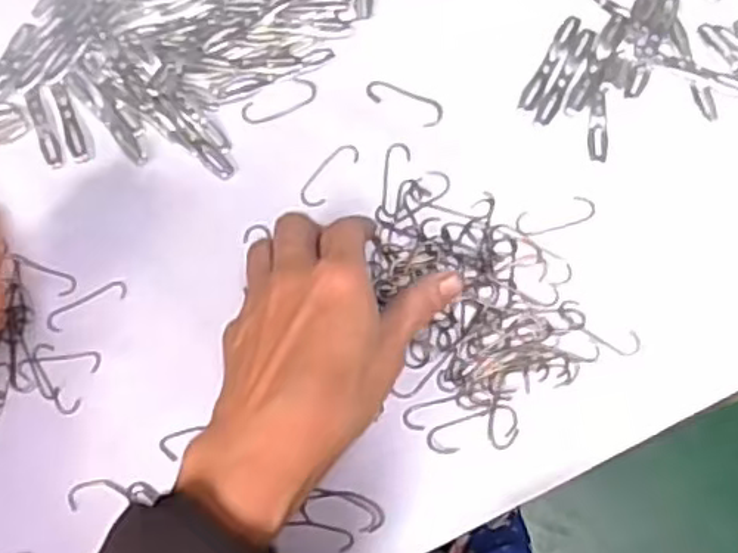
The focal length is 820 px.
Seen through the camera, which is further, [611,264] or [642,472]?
[642,472]

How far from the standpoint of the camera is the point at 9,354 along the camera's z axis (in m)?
0.412

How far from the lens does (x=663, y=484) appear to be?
1116 millimetres

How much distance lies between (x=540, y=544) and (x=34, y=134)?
919mm

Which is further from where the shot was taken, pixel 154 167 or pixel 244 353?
pixel 154 167

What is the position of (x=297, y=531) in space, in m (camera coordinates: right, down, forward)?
(-0.034, 0.119, 0.385)

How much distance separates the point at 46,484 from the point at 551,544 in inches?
34.74

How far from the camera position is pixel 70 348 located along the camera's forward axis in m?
0.415

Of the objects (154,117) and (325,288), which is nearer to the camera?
(325,288)

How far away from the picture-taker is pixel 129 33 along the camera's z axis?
459 mm

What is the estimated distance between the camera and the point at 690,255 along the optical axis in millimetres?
431

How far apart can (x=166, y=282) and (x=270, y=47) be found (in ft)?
0.484

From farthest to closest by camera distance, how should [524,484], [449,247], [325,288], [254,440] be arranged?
[449,247] > [524,484] > [325,288] > [254,440]

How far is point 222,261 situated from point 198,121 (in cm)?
8.2

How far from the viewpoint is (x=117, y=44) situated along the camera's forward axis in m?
0.460

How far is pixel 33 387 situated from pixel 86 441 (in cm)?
4.0

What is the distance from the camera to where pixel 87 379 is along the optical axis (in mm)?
410

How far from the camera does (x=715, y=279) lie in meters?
0.423

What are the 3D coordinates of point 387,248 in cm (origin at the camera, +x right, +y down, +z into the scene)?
(0.9, -1.5, 43.2)

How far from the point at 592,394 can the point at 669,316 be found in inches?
2.28

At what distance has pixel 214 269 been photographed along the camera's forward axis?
428 mm

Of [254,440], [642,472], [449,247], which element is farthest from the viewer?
[642,472]

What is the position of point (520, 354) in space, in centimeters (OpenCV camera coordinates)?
(7.5, 3.9, 41.2)
